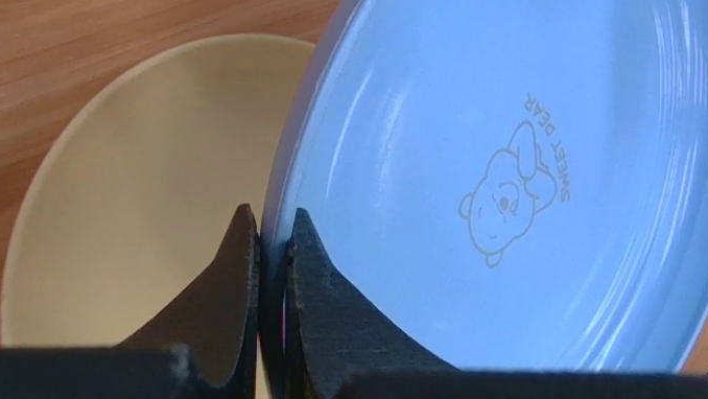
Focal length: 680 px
Where along the depth axis is the point at (2,146), counting from the camera?
22.5 cm
Please tell me the depth of the point at (367,101) as seen from the camera.
15.4 cm
Range to the point at (215,81)?
25.5 cm
Tell me the distance from the camera to the point at (228,177).
26.8 cm
So how far away from us is the point at (564,205) in this picture?
21.5 cm
